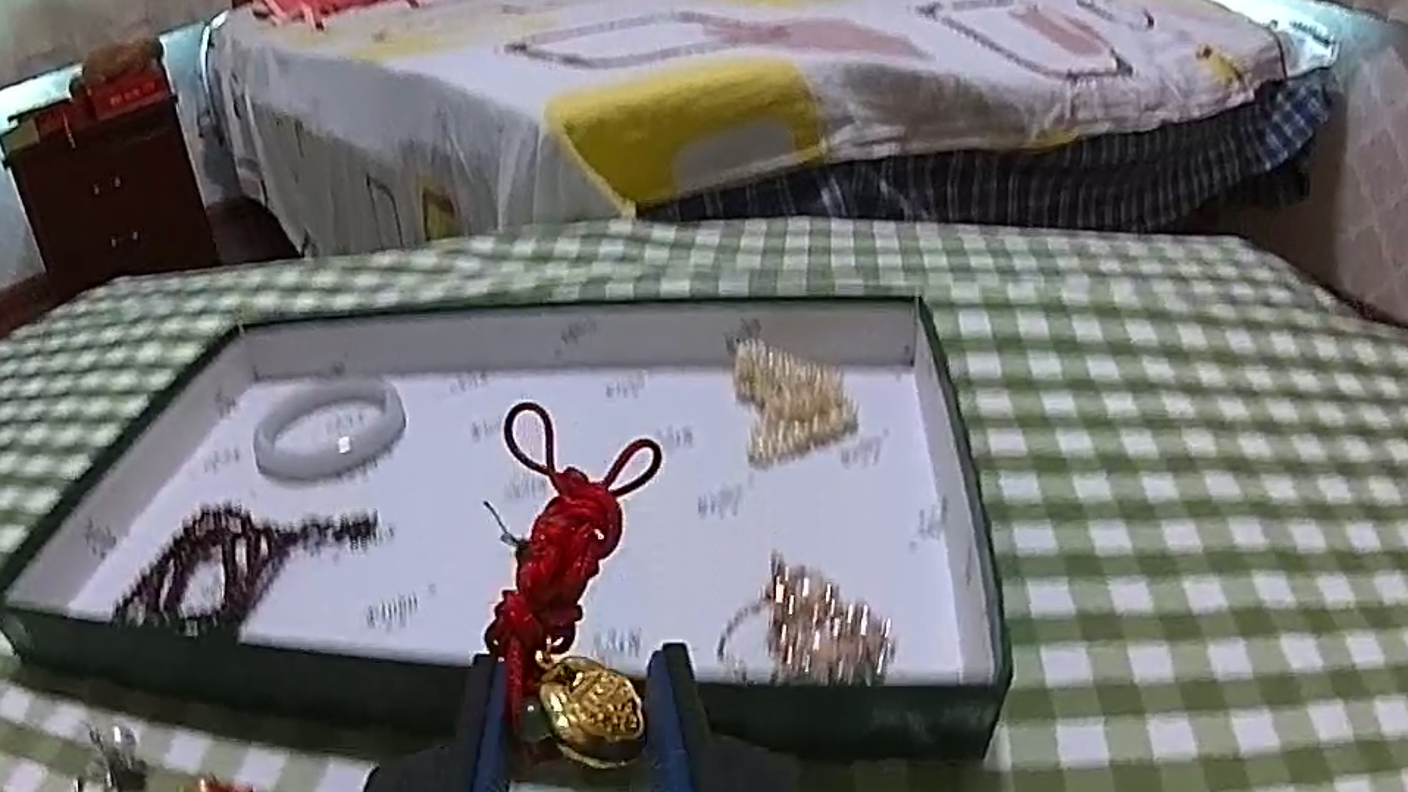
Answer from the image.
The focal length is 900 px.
**Work out how far the tray is from the camera's viewpoint. Roughly is fine. Don't use digits.**
three hundred eight millimetres

**I'm about to grab the gold charm at pixel (x=591, y=708). How wide is it? Roughly is fine. Don't use digits.**
thirteen millimetres

**Range to the gold charm at pixel (x=591, y=708)? Roughly is fine. Don't use digits.**
one hundred nineteen millimetres

